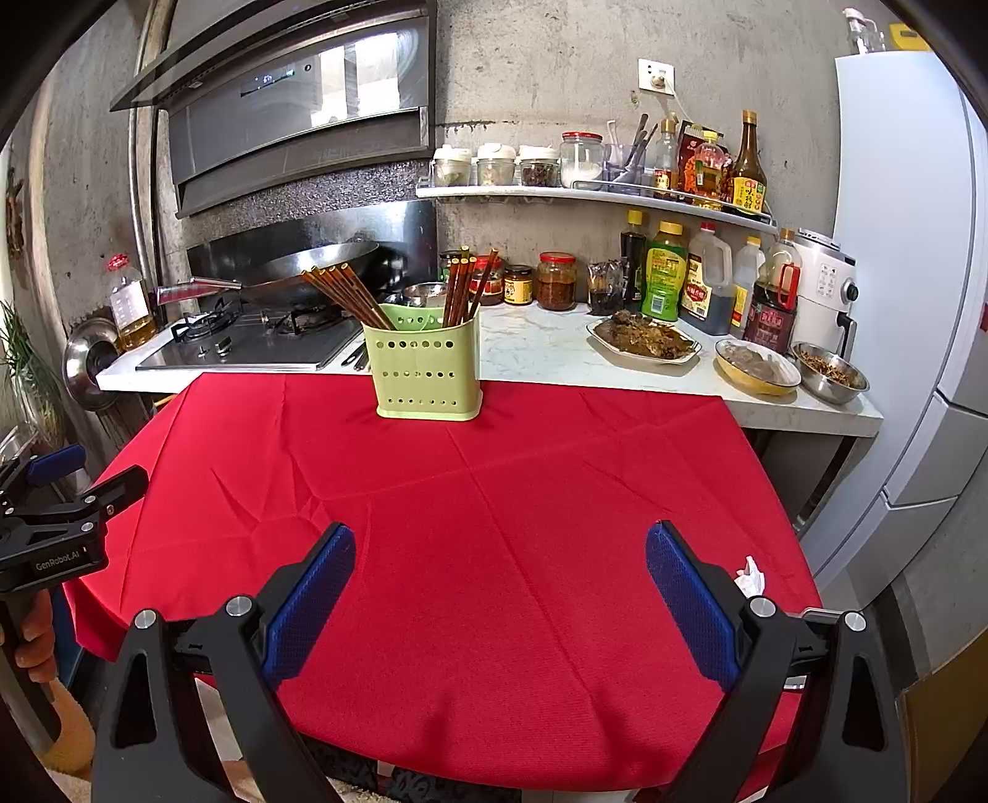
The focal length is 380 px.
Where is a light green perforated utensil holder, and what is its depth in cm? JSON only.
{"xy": [423, 366], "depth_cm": 45.8}
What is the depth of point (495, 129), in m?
0.693
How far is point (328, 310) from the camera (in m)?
0.777
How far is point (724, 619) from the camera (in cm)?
6.3
